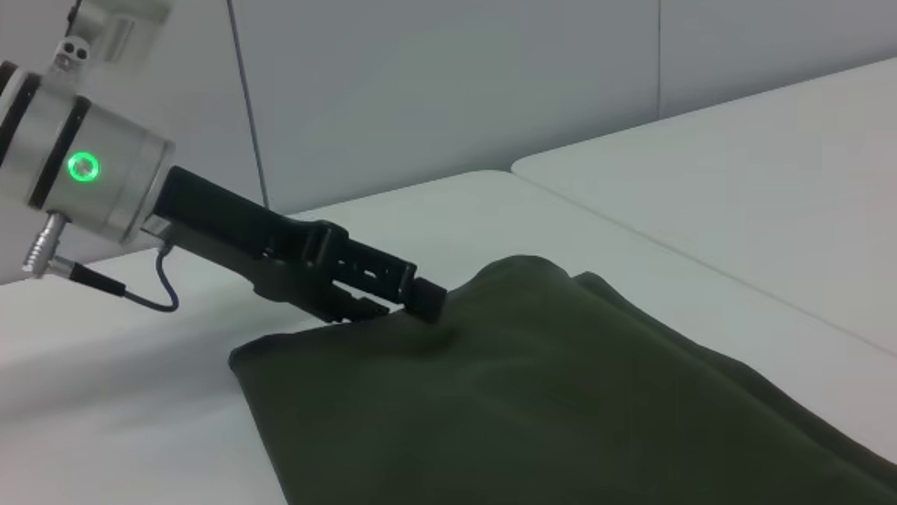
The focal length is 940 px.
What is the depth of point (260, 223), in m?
0.489
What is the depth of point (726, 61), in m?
0.913
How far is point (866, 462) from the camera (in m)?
0.397
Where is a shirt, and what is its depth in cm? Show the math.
Pixel: (570, 444)
Edge pixels: (263, 442), (857, 442)
Size in pixels = 857 - 263 = 594 px
Physical size: about 26.8 cm
Depth = focal length * physical size / size in pixels = 940 * 26.8 / 594 = 42.4 cm
